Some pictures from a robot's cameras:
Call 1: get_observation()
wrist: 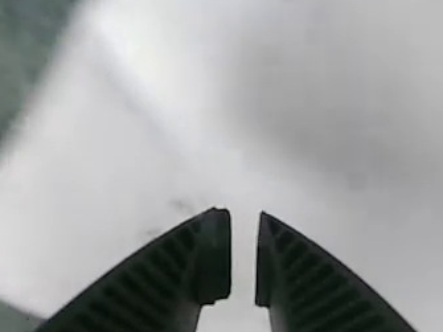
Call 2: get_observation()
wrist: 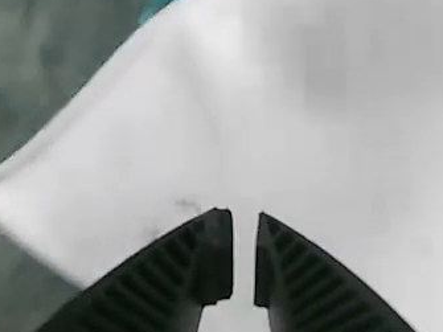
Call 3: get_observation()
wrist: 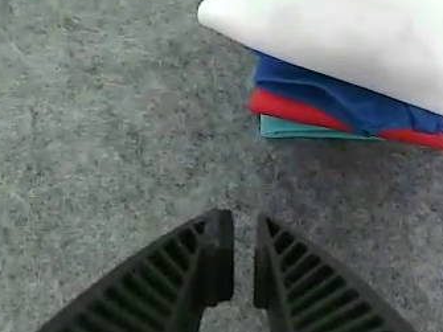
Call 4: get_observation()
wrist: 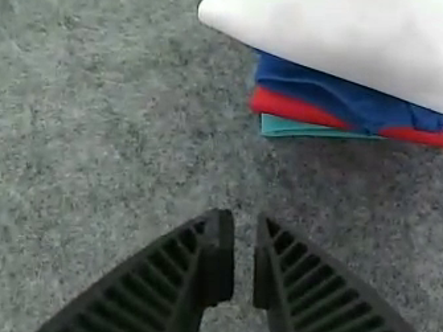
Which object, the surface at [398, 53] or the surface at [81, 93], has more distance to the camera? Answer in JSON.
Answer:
{"result": "surface at [81, 93]"}
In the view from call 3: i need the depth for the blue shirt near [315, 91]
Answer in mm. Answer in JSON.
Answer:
{"result_mm": 206}
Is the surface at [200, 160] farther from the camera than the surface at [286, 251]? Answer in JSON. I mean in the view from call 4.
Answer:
{"result": true}
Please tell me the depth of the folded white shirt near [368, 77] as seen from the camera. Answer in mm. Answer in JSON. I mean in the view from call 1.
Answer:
{"result_mm": 202}
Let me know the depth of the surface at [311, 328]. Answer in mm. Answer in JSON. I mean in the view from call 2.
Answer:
{"result_mm": 98}
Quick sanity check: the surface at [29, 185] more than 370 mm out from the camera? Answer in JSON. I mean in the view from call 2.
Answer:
{"result": false}
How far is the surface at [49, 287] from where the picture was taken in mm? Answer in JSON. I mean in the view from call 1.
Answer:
{"result_mm": 237}
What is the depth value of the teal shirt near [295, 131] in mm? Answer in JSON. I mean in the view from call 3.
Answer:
{"result_mm": 232}
